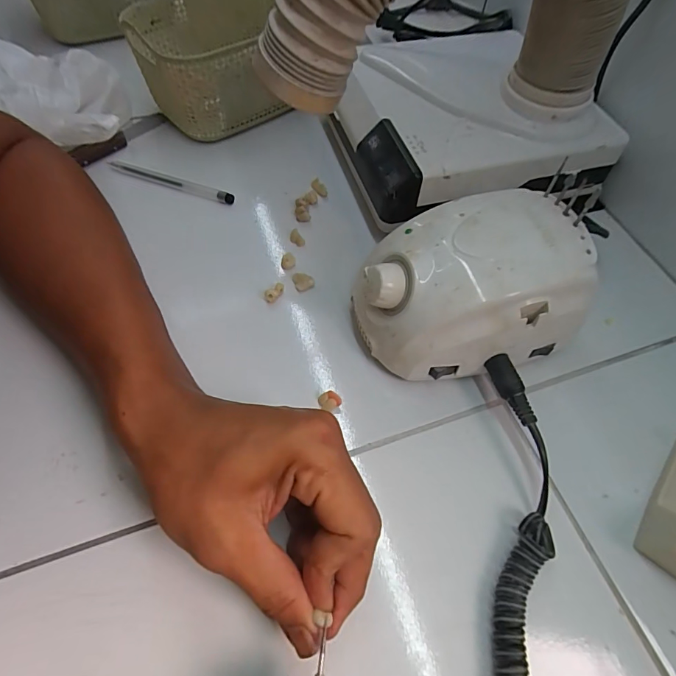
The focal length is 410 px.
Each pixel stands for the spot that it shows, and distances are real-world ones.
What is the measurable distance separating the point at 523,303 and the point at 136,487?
0.25 meters

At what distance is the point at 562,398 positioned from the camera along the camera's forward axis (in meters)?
0.29

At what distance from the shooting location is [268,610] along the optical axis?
0.603 ft

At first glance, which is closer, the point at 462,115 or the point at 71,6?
the point at 462,115

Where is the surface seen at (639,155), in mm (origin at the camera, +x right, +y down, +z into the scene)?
(271, -164, 369)

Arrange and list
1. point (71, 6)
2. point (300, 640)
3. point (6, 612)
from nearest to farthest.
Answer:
point (300, 640) < point (6, 612) < point (71, 6)

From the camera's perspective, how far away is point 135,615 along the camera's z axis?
21.3cm

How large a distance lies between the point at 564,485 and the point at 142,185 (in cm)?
42.7

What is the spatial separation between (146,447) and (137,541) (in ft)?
0.25

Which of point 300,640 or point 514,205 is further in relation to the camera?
point 514,205

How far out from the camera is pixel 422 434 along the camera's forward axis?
270 millimetres

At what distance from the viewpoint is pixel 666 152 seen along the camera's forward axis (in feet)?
1.20

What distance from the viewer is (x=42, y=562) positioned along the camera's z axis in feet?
0.74

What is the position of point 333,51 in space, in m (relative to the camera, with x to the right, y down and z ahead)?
(-0.003, -0.174, 0.249)

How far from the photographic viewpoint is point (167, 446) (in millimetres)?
192

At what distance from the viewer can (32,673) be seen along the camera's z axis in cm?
20.0

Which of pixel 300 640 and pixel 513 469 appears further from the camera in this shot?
pixel 513 469

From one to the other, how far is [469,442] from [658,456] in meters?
0.12

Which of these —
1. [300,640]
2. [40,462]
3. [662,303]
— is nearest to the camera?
[300,640]

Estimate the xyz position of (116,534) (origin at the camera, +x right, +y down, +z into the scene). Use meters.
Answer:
(-0.126, 0.112, 0.233)

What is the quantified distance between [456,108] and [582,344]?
0.698 feet

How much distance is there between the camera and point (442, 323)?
24.3cm

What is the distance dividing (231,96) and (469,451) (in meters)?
0.38
